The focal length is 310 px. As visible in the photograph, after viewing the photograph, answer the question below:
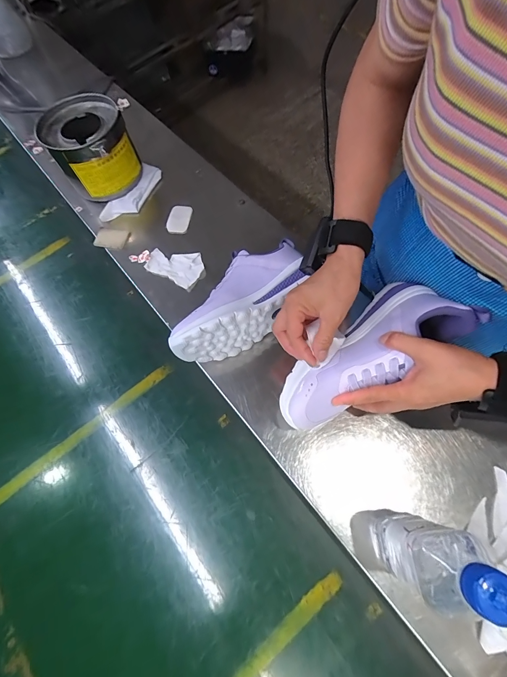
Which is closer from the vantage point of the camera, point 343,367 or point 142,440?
point 343,367

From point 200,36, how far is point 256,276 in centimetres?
178.5

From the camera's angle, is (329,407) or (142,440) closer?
(329,407)

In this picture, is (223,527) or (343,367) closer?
(343,367)

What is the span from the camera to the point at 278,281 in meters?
0.413

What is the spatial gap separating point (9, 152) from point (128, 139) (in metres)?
0.391

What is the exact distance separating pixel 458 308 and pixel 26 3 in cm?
163.4

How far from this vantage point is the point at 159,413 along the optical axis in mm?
459

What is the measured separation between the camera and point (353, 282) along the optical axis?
323mm

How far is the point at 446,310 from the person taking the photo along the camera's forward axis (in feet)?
1.115

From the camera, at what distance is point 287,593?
0.371 meters

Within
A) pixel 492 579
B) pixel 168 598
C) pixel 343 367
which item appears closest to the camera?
pixel 492 579

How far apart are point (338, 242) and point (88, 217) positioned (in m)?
0.494

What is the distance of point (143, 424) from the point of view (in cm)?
45.3

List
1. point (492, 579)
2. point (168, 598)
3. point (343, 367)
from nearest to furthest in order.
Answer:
point (492, 579) → point (343, 367) → point (168, 598)

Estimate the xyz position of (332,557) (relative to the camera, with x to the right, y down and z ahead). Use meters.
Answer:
(0.097, 0.268, 0.388)

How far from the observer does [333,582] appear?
0.375 meters

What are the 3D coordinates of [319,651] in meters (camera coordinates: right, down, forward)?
(0.073, 0.348, 0.354)

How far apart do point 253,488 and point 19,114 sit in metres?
0.961

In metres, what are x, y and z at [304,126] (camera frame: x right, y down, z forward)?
(0.268, -1.113, 1.590)

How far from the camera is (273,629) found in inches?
14.12

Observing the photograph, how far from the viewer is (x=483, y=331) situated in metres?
0.346

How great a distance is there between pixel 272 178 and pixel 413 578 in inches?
62.51
